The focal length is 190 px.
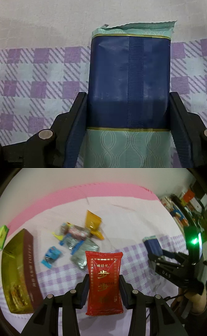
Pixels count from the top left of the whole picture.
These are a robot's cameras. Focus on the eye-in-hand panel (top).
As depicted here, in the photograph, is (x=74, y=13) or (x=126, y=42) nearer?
(x=126, y=42)

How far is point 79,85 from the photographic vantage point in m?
0.134

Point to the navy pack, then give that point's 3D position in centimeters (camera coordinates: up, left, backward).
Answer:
(128, 80), at (0.2, -1.5, -11.3)

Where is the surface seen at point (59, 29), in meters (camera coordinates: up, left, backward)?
(0.041, 0.035, -0.144)

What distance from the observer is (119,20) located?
0.139 metres

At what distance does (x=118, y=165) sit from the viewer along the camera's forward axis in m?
0.106

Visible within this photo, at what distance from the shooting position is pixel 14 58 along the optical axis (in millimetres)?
145

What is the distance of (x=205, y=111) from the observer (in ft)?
0.383

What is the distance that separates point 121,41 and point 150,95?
0.125 feet

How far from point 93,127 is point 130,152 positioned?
0.085 ft

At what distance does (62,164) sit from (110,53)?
0.072 metres

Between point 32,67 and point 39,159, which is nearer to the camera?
point 39,159

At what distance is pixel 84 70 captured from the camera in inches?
5.35

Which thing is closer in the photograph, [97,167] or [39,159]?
[39,159]

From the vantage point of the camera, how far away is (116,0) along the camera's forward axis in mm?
143

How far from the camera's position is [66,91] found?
0.134 m

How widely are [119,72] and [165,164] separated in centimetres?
6.3

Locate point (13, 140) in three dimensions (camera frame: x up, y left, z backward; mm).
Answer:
(-45, 69, -132)
